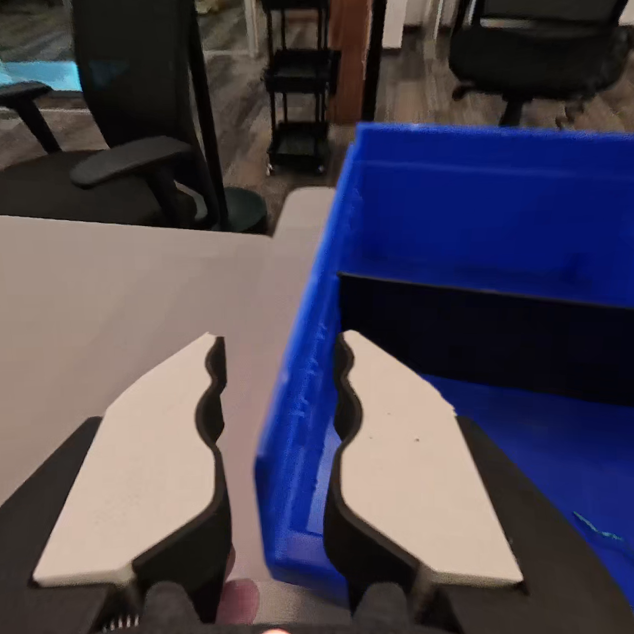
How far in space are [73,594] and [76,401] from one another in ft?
1.06

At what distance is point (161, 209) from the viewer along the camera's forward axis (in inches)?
36.14

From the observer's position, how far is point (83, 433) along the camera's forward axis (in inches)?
3.15

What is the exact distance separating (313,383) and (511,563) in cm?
13.3

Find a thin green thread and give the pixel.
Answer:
(613, 537)

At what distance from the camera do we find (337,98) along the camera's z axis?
2461mm

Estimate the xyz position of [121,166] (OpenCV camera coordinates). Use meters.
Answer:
(-0.360, -0.266, 0.760)

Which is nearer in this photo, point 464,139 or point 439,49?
point 464,139

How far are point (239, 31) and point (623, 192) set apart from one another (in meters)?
4.57

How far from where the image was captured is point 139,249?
0.48 meters

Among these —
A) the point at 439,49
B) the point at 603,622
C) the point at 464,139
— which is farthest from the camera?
the point at 439,49

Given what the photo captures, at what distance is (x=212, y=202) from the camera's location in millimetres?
1096

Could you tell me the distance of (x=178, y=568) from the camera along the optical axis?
0.06 m

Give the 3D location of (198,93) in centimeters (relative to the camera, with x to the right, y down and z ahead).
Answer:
(-40.6, -71.8, 144.1)

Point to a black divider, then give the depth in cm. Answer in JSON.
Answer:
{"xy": [533, 338], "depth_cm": 24.3}

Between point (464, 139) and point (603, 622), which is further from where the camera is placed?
point (464, 139)

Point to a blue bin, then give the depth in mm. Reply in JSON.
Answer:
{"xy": [533, 210], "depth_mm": 337}

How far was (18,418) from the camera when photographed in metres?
0.31

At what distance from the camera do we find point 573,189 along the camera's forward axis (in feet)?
1.07
